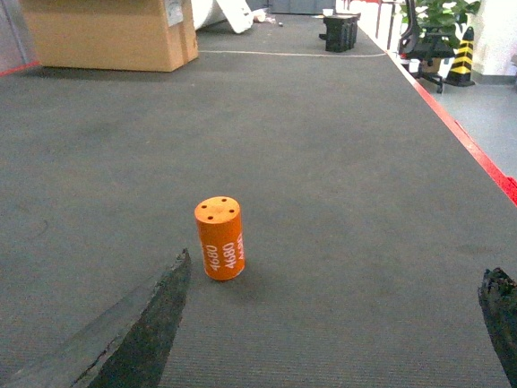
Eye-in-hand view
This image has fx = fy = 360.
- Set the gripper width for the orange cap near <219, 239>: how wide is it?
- Looks like 4.2 cm.
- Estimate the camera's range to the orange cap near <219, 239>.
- It's about 35.4 cm away.
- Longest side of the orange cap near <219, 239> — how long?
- About 9.0 cm.
